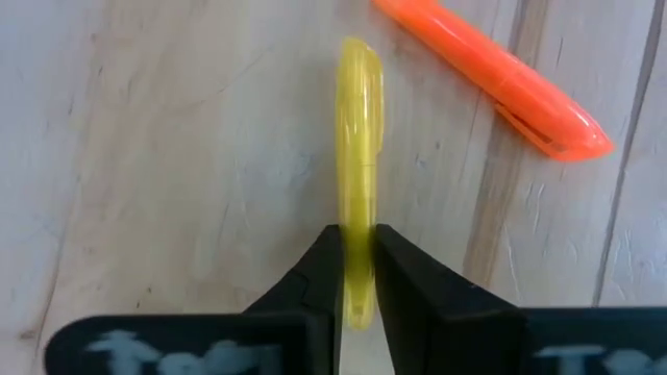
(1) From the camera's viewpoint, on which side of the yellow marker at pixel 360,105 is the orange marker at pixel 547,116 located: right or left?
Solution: right
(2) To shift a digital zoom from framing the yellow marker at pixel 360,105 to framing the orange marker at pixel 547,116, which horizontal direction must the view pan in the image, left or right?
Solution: right
